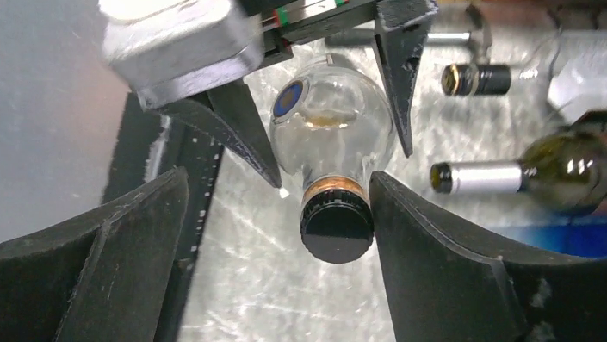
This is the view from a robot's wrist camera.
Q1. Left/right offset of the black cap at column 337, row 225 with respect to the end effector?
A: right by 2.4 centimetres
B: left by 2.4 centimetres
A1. A: right by 2.4 centimetres

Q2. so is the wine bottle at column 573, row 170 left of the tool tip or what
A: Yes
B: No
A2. B: No

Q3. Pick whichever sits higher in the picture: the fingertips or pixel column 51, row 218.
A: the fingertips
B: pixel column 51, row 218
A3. A: the fingertips

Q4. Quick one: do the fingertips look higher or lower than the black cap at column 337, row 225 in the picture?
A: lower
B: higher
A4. B: higher

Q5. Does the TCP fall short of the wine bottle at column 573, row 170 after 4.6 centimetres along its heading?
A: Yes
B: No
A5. A: Yes

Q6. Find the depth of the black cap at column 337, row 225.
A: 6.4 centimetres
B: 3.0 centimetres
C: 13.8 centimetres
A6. C: 13.8 centimetres

